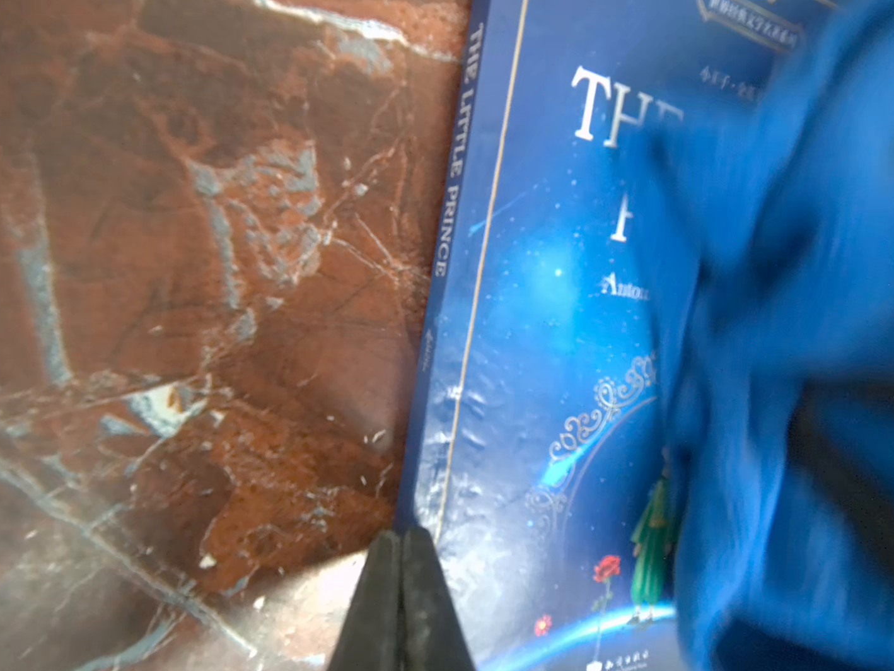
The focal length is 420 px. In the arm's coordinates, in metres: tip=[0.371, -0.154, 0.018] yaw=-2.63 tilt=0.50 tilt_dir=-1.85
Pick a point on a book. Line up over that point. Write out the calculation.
Book: pixel (616, 24)
Going straight down, the gripper lands at: (390, 528)
Offset right in the image ≈ 0.056 m
Offset up in the image ≈ 0.112 m
Image right, in the arm's axes = (cos(yaw), sin(yaw)) = (cos(-2.63), sin(-2.63)) = (-0.872, -0.490)
Image up, in the arm's axes = (-sin(yaw), cos(yaw)) = (0.490, -0.872)
Move = offset right × image right + offset up × image up = 0.056 × (-0.872, -0.490) + 0.112 × (0.490, -0.872) = (0.006, -0.125) m
Target = tip + move = (0.371, -0.154) + (0.006, -0.125) = (0.377, -0.279) m
Distance to move = √(0.006² + (-0.125)²) = 0.125 m
Lined up before moving (within 0.02 m)? 0.125 ≥ 0.02, so no
